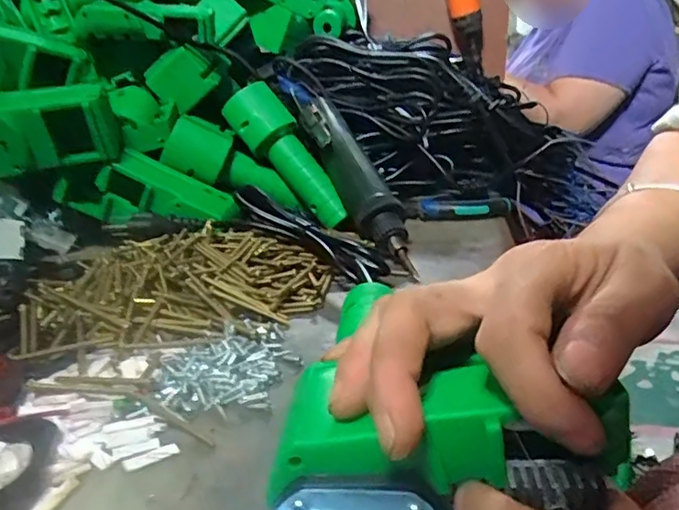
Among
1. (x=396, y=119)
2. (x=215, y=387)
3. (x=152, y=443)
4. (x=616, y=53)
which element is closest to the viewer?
(x=152, y=443)

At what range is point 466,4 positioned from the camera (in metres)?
0.746

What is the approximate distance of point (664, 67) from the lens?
3.687ft

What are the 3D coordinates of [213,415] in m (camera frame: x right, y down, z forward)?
(-0.062, 0.080, 0.286)

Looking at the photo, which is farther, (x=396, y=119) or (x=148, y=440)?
(x=396, y=119)

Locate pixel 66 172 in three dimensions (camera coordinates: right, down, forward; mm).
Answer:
(-218, -66, 472)

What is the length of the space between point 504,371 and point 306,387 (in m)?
0.077

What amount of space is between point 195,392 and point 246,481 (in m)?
0.067

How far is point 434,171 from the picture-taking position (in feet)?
2.018

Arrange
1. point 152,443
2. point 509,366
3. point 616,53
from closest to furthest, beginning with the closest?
point 509,366
point 152,443
point 616,53

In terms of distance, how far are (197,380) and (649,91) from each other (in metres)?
1.180

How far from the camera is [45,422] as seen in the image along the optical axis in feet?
0.874

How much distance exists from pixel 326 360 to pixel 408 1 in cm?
68.9

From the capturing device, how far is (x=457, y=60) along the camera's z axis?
0.713m

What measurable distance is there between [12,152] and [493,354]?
42.0 centimetres

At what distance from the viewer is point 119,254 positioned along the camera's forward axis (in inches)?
16.53

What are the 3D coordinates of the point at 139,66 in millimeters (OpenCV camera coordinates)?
(-201, -190, 590)

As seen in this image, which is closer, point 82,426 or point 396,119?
point 82,426

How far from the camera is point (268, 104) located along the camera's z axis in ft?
1.744

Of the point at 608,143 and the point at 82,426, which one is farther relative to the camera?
the point at 608,143

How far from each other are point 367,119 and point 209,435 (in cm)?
41.9

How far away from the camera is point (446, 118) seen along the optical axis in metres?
0.605

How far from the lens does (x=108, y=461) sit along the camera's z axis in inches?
10.12
